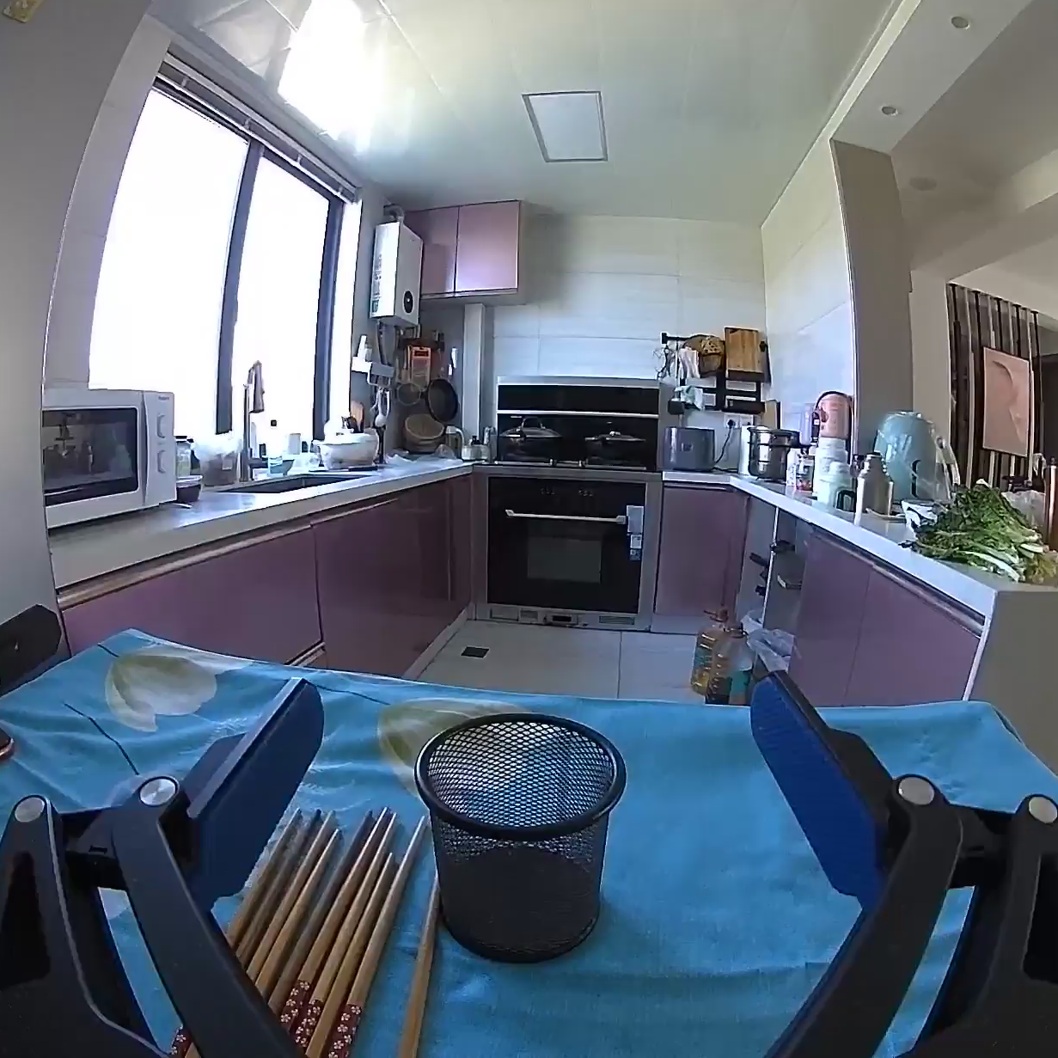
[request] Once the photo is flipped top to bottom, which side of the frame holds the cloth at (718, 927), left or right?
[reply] right
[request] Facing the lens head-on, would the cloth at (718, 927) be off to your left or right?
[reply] left
